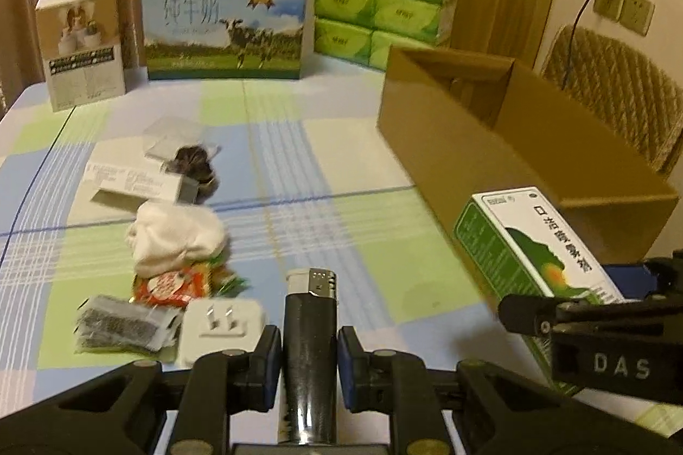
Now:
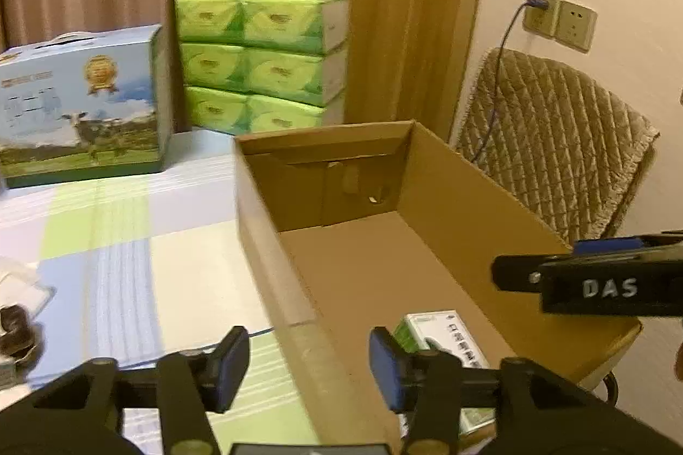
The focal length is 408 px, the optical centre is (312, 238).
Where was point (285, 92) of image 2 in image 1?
[406, 30]
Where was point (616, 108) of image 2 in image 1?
[666, 83]
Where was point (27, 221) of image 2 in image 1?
[179, 102]
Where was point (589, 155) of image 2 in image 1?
[642, 120]
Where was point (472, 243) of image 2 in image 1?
[557, 150]
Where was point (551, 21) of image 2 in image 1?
[617, 8]
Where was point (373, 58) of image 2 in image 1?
[468, 19]
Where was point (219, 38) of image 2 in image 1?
out of view
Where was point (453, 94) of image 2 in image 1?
[530, 61]
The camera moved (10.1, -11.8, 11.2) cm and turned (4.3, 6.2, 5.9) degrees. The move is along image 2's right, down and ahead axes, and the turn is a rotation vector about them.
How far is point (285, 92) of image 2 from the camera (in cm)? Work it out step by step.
In image 1: (406, 30)
Lens distortion: too large to triangulate
Depth by eye: about 58.2 cm
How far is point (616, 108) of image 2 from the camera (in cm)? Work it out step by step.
In image 1: (666, 83)
Lens distortion: too large to triangulate
Depth by eye: about 52.2 cm
